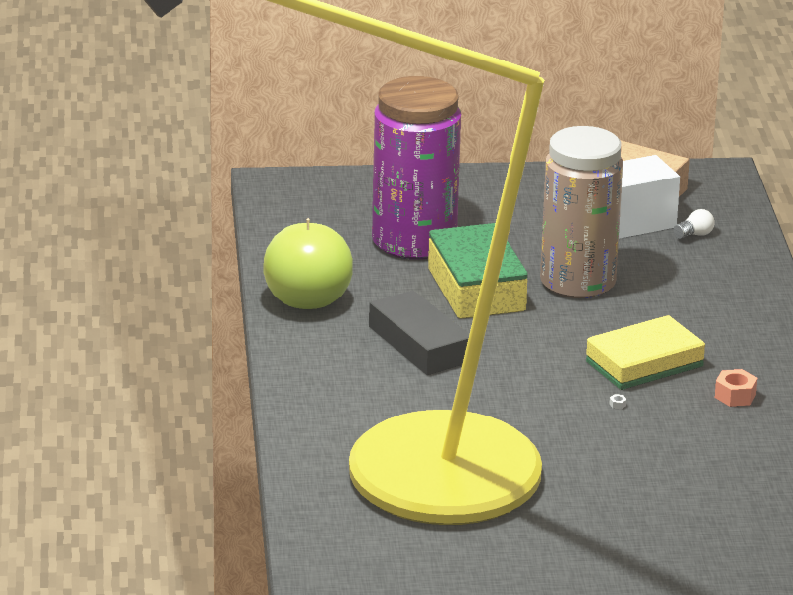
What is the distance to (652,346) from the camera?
2.828 meters

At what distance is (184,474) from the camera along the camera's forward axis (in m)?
4.186

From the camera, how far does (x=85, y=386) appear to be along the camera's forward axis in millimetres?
4372

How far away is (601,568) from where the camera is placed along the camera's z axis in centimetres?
257.1

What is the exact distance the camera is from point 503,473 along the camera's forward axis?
8.715 ft

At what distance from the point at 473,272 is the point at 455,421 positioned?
0.281m

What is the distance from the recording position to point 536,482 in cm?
265.5

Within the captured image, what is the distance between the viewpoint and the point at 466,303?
290.3 cm

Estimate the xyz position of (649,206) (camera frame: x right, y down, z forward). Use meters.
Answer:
(0.235, -0.084, 3.045)

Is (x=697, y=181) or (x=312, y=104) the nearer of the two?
(x=697, y=181)

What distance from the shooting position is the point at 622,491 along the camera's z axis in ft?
8.760

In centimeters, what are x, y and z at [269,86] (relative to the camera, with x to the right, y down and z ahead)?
(-13.2, -21.8, 339.3)

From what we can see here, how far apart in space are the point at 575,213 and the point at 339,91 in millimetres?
565

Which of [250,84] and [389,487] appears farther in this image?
[250,84]

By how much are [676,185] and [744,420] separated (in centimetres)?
34.8

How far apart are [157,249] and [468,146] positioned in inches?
52.46

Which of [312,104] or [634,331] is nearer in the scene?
[634,331]
